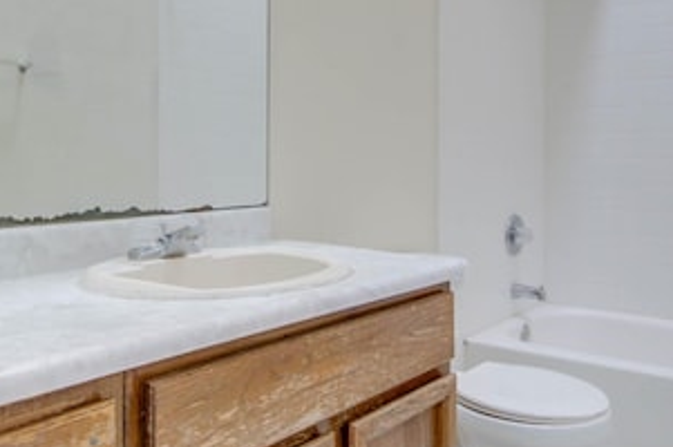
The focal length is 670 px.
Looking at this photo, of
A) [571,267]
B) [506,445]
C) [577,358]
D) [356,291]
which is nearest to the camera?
[356,291]

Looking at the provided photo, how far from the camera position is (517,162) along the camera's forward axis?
277cm

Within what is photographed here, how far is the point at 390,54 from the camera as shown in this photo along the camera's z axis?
200 cm

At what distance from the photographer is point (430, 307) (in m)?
1.24

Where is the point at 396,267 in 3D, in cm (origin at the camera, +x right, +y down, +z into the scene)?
(11, 7, 124)

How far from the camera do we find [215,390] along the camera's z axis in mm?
863

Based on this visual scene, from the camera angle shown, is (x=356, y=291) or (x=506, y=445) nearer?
(x=356, y=291)

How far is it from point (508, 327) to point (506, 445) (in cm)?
89

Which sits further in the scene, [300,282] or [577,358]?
[577,358]

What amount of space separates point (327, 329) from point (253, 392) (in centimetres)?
16

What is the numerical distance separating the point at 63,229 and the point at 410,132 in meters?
1.18

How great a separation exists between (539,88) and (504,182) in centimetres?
56

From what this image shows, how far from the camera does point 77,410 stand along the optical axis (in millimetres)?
725

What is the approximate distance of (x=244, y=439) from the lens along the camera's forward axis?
0.91 m

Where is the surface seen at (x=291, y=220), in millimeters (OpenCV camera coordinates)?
(-113, -15, 1725)

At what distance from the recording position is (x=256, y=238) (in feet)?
5.33

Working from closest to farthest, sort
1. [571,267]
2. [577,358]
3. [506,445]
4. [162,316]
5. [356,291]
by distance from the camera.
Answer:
1. [162,316]
2. [356,291]
3. [506,445]
4. [577,358]
5. [571,267]

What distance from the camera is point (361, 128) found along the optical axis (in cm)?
191

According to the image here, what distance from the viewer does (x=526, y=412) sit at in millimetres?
1771

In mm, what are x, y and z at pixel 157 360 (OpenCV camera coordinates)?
(-204, 152, 798)

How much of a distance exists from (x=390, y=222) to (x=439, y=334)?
798 millimetres

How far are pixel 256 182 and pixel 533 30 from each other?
1.76 m

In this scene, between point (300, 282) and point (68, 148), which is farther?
point (68, 148)
